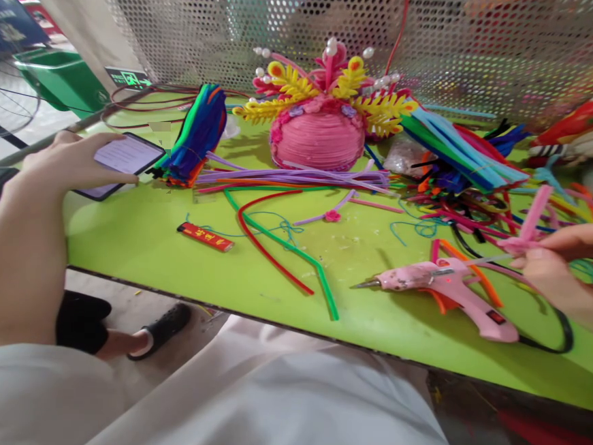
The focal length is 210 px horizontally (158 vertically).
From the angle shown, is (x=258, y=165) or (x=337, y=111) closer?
(x=337, y=111)

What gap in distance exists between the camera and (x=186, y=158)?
32.4cm

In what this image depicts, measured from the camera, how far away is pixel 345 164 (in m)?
0.370

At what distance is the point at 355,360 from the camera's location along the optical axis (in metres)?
0.283

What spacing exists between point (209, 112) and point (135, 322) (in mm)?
1097

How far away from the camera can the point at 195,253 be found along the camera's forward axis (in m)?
0.261

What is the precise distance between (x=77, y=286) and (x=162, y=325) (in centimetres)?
60.4

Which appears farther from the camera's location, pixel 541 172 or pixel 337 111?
pixel 541 172

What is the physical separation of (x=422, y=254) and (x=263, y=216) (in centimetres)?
22.5

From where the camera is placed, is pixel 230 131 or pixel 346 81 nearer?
pixel 346 81

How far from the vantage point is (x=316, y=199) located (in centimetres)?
34.3

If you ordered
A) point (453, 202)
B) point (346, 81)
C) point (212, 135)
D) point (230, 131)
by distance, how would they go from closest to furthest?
point (346, 81) → point (453, 202) → point (212, 135) → point (230, 131)

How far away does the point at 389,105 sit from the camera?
0.308 m

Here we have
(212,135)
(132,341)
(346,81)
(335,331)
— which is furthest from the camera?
(132,341)

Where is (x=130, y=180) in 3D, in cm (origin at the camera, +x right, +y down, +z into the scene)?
(-26.2, -8.6, 32.6)

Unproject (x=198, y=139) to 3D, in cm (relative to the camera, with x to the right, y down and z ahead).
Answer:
(-16.1, -18.0, 35.0)

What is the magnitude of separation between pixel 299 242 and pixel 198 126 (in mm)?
303

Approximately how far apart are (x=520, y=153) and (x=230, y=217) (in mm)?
610

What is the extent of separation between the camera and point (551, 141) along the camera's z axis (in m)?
0.459

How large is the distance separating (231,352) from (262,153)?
1.470ft

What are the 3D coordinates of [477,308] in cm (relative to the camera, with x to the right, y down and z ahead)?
(18.2, 11.5, 22.1)

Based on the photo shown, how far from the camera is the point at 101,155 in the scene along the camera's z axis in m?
0.335

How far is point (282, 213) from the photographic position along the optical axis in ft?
1.035
